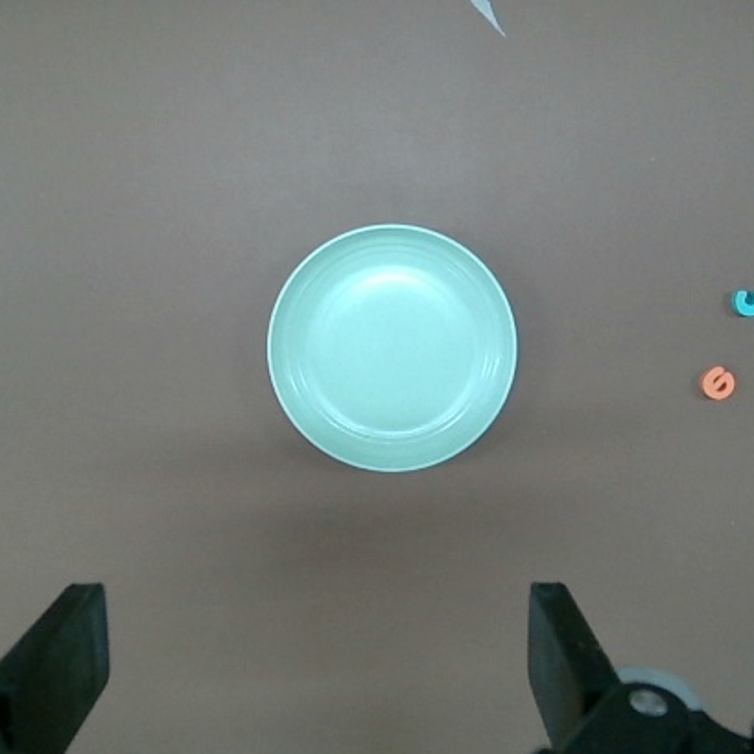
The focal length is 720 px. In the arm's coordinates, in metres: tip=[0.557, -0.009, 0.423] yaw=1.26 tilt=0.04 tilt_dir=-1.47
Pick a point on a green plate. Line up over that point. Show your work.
Green plate: at (389, 325)
Where the gripper would land: (373, 350)
Error right in the picture ≈ 0.014 m
Error up in the picture ≈ 0.020 m
Picture right, in the arm's axes = (cos(yaw), sin(yaw)) = (cos(1.26), sin(1.26)) = (0.306, 0.952)
Picture up, in the arm's axes = (-sin(yaw), cos(yaw)) = (-0.952, 0.306)
Move = error right * picture right + error up * picture up = 0.014 * (0.306, 0.952) + 0.020 * (-0.952, 0.306) = (-0.015, 0.019) m
Goal = tip + move = (0.557, -0.009) + (-0.015, 0.019) = (0.542, 0.010) m
Length of the move = sqrt((-0.015)^2 + 0.019^2) = 0.024 m
Already lined up (within 0.02 m)? 0.024 >= 0.02, so no
